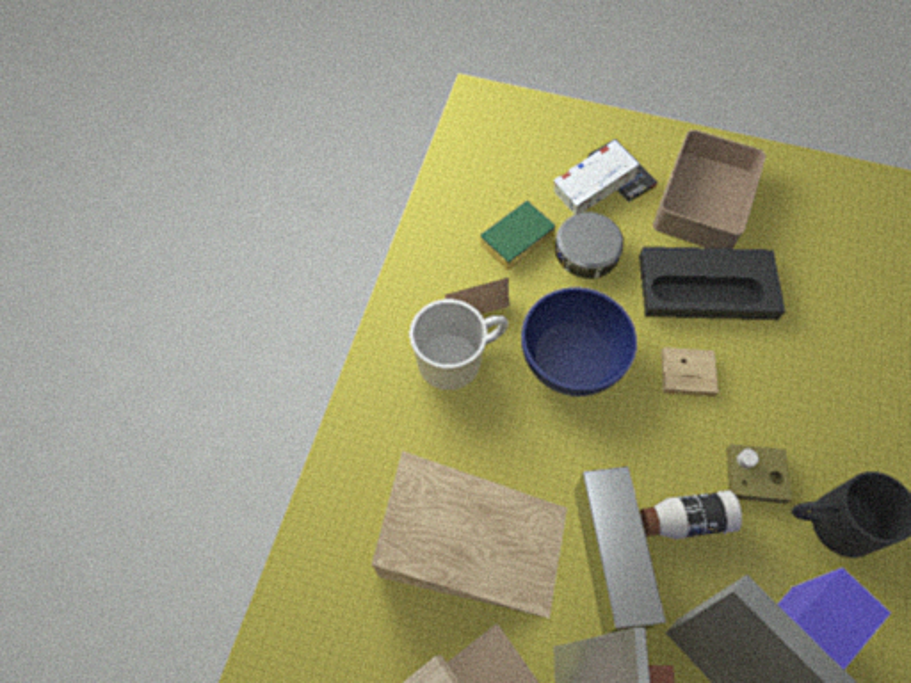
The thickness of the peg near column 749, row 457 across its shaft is 0.02 m.
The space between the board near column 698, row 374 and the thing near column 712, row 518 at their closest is 0.12 m.
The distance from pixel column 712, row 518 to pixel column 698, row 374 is 0.18 m.
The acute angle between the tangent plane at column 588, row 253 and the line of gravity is 89°.
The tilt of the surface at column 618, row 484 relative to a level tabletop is 0°.
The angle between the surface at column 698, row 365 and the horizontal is 1°.
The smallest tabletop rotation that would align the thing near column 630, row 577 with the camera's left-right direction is 83°.
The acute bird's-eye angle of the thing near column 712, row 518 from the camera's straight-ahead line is 82°.
